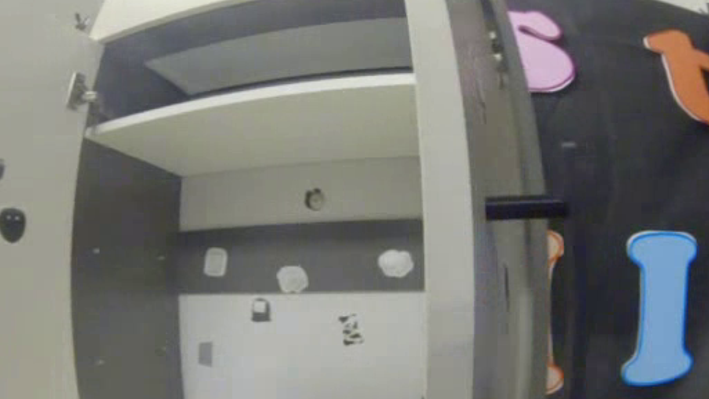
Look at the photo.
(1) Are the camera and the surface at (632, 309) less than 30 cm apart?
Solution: No
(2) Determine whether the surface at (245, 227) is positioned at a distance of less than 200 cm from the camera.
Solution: Yes
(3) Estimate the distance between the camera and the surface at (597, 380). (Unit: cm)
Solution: Approximately 60.8 cm.
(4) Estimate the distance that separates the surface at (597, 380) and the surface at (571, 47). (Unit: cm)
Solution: 70.1 cm or so.
